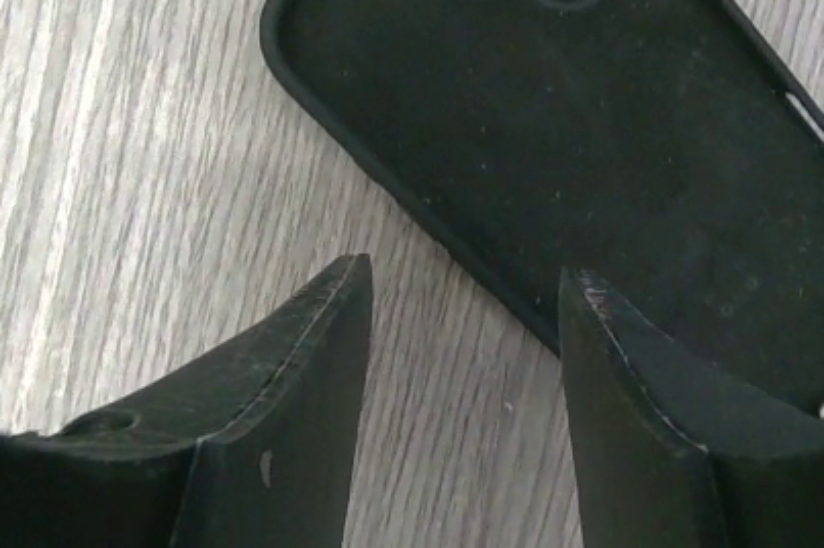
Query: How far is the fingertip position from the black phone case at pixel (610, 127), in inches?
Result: Approximately 1.8 inches
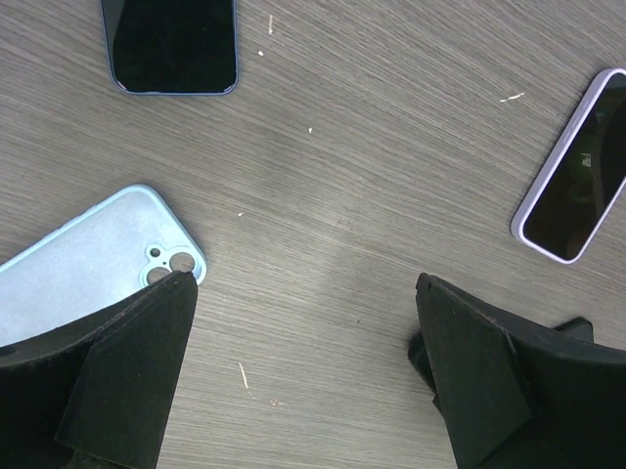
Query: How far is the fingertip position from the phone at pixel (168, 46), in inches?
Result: Approximately 6.4 inches
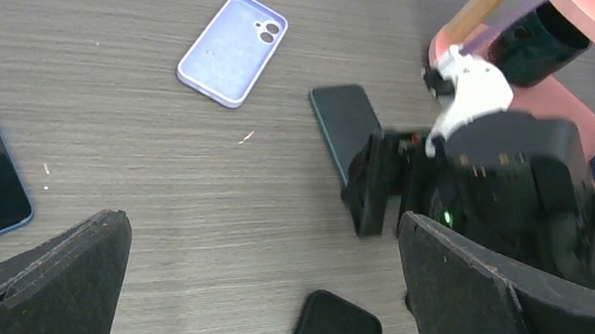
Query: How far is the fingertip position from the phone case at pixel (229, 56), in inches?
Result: Approximately 15.4 inches
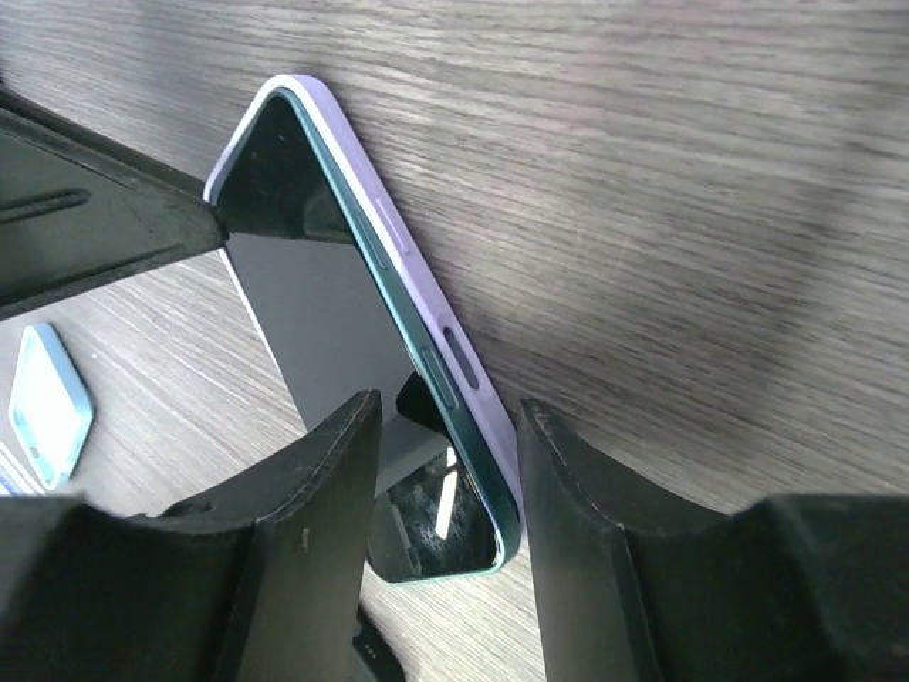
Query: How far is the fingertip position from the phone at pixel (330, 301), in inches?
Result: Approximately 2.0 inches
